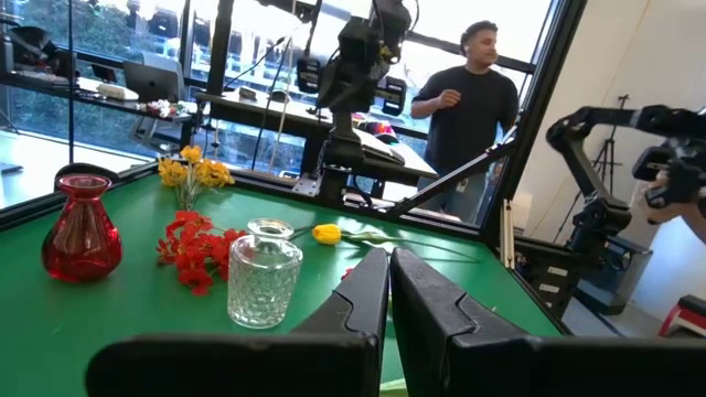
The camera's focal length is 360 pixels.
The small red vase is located 378 mm from the end effector's fingertips.
